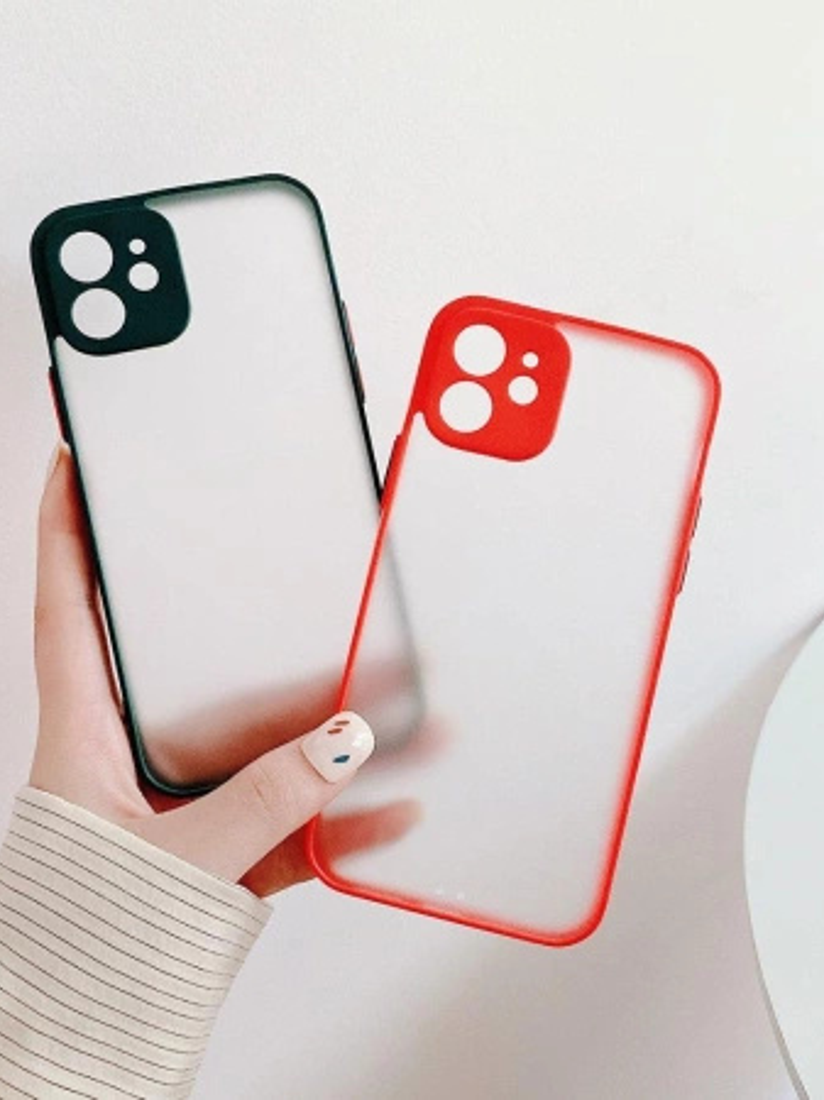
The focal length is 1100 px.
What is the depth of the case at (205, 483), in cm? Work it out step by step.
Opposite edges: (158, 190), (283, 741)
Real size ≈ 14.8 cm
Size in pixels = √((283 - 158)² + (741 - 190)²) = 565 px
Depth = focal length · real size / size in pixels = 1100 · 14.8 / 565 = 28.8 cm
